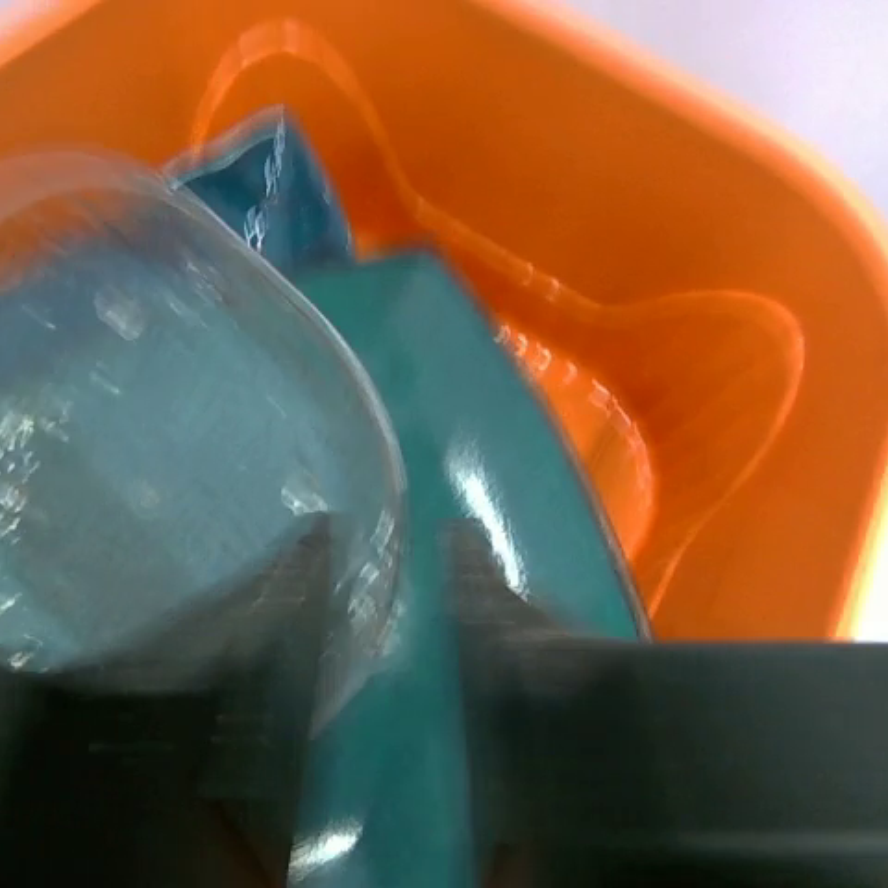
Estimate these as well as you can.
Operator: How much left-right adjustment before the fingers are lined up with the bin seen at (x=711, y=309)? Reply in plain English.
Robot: The lateral move that lines the hand up with the bin seen at (x=711, y=309) is 11.6 cm to the right.
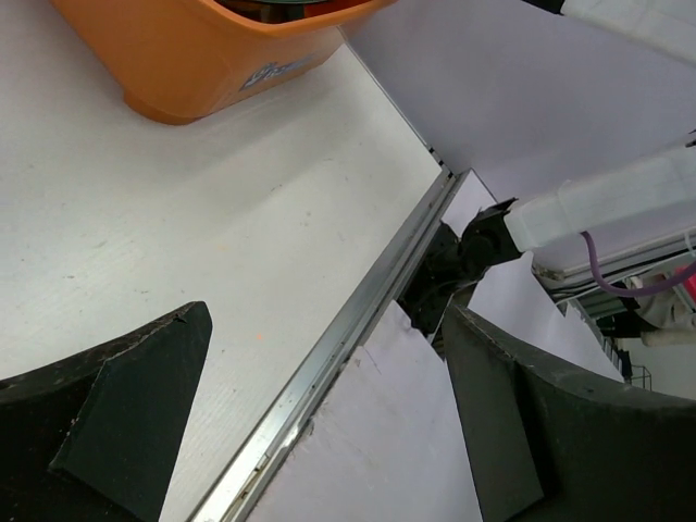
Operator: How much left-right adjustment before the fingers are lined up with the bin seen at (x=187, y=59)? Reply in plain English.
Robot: The lateral move that lines the hand up with the bin seen at (x=187, y=59) is 12.2 cm to the left.
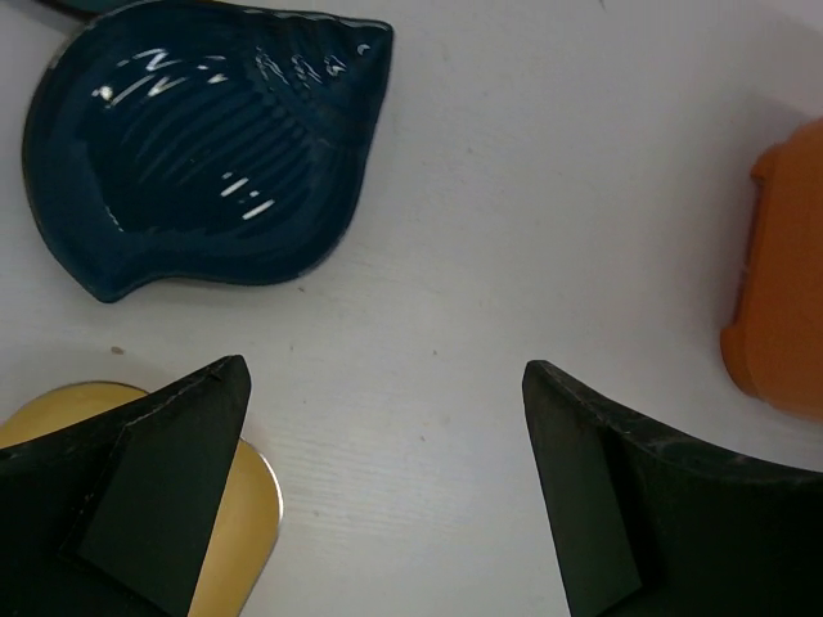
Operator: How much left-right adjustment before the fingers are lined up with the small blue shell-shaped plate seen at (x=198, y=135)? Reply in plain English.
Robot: The lateral move that lines the hand up with the small blue shell-shaped plate seen at (x=198, y=135) is 10.5 cm to the left.
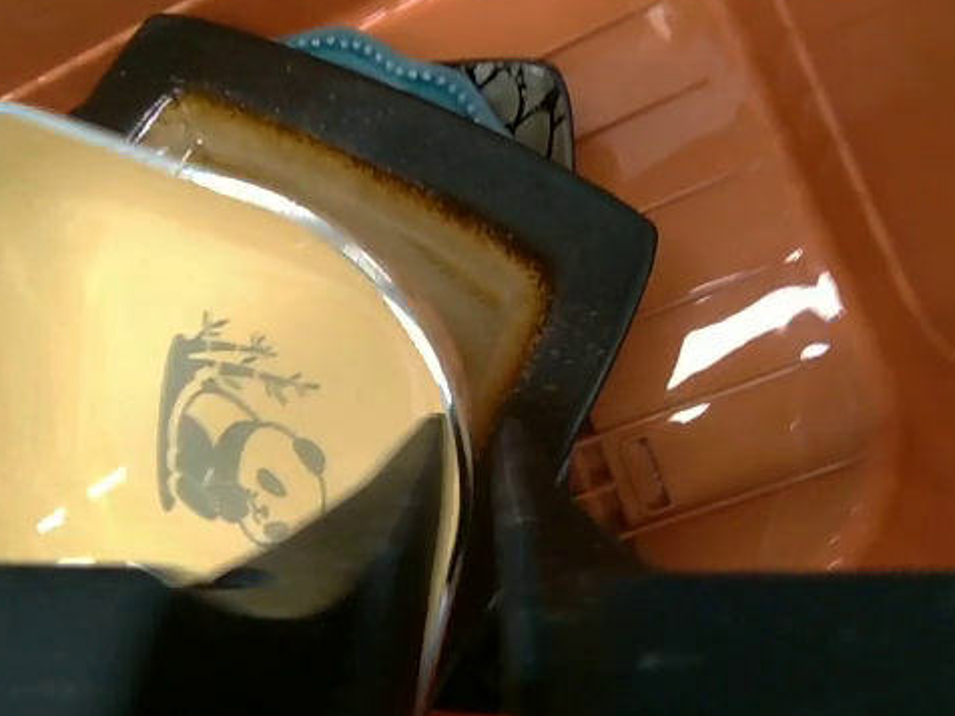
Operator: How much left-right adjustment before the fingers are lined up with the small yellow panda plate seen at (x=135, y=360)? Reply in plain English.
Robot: The lateral move that lines the hand up with the small yellow panda plate seen at (x=135, y=360) is 8.0 cm to the left.
